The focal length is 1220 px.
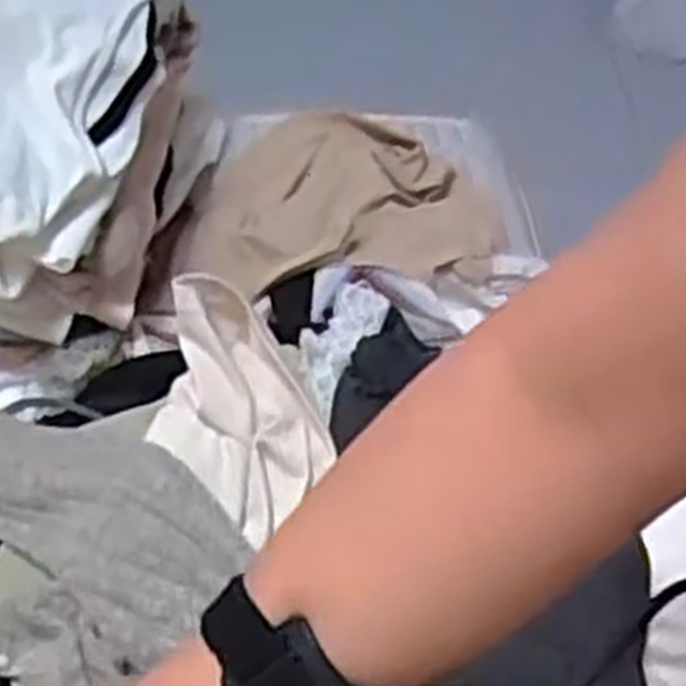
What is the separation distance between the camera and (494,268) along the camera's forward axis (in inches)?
41.29

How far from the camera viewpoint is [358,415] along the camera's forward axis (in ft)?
2.662

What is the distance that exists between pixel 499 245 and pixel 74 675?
53.2cm

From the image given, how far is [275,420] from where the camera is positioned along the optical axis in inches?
30.51

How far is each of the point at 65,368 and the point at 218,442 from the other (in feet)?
0.695

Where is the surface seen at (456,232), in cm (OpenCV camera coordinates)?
(9.9, -9.7, 106.3)

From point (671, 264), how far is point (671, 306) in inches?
0.46

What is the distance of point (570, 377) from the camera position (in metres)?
0.355

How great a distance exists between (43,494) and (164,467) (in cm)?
8.9

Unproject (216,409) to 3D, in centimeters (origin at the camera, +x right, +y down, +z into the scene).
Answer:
(-8.1, 4.1, 78.9)

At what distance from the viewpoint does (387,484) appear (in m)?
0.379

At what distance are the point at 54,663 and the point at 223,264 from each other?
0.394m

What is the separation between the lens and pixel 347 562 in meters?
0.382

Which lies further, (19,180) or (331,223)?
(331,223)

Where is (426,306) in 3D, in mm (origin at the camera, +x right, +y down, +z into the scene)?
(69, -31, 1017)

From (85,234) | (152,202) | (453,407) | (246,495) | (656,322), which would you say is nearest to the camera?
(656,322)

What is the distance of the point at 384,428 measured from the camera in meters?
0.389

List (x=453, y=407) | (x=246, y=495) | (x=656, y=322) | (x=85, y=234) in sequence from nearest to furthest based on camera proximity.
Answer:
(x=656, y=322), (x=453, y=407), (x=246, y=495), (x=85, y=234)

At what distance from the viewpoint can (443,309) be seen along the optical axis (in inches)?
40.05

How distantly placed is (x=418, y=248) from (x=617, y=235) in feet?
2.290

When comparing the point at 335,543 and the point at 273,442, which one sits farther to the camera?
the point at 273,442

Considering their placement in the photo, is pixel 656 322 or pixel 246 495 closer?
pixel 656 322

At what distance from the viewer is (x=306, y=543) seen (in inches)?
15.21
